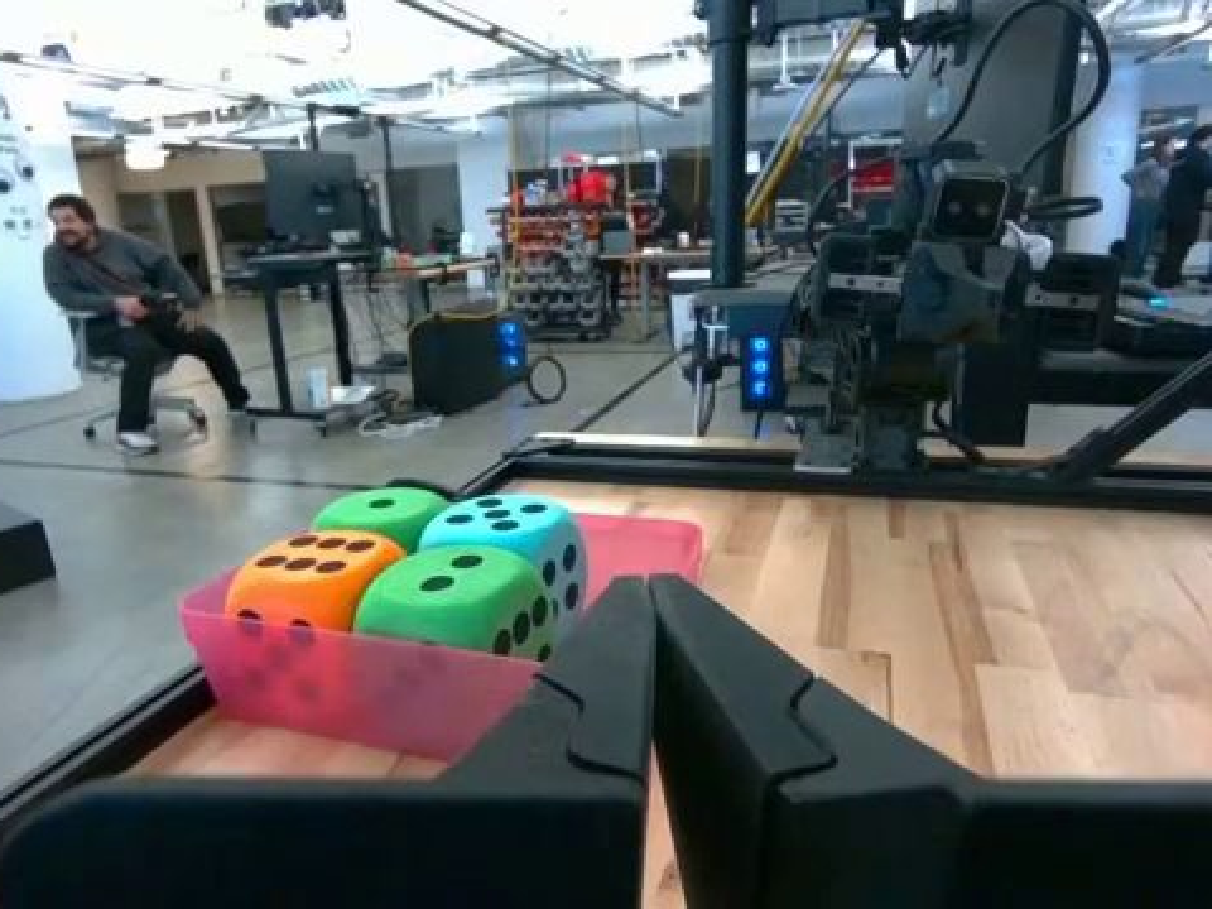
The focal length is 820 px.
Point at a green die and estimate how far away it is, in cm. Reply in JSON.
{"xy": [458, 597], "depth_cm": 39.0}
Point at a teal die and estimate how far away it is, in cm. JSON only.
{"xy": [526, 526], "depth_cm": 47.8}
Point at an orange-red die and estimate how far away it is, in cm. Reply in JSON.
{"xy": [301, 582], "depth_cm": 41.7}
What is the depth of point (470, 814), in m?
0.04
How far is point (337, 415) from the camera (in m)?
4.66
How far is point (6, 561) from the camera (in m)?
2.88
